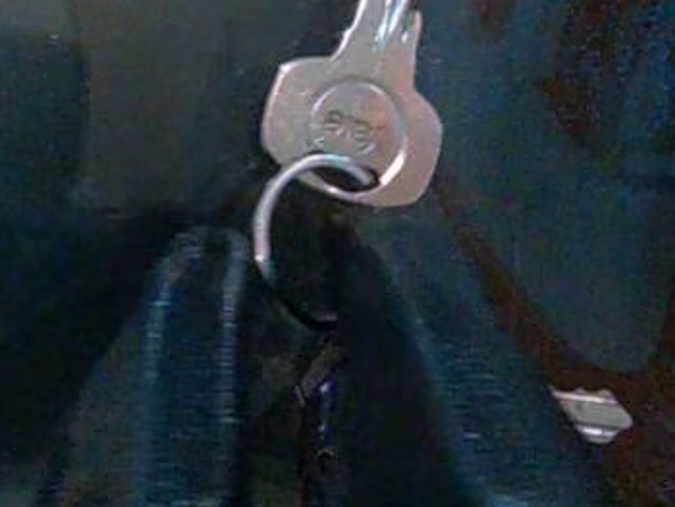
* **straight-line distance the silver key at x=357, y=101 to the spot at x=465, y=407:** 5 centimetres
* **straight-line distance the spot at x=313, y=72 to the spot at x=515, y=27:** 4 centimetres
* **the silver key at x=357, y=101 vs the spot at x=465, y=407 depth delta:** 3 centimetres
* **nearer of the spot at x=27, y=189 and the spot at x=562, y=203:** The spot at x=27, y=189
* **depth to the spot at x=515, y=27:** 12 centimetres
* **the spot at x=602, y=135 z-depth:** 12 centimetres
